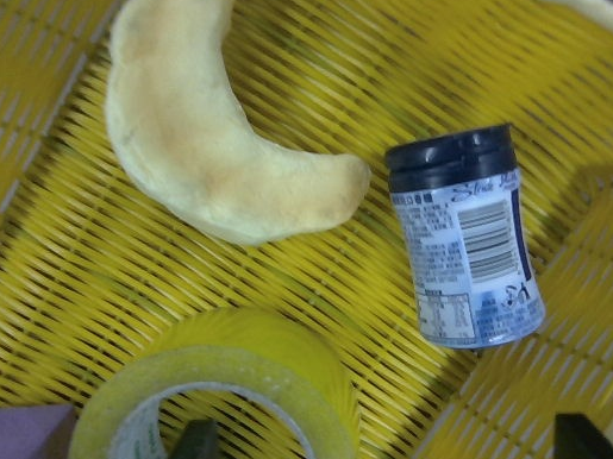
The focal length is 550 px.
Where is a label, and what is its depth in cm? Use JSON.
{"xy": [477, 295], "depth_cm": 19.7}
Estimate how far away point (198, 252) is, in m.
0.246
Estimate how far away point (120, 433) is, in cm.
20.9
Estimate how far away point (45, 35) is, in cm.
21.7
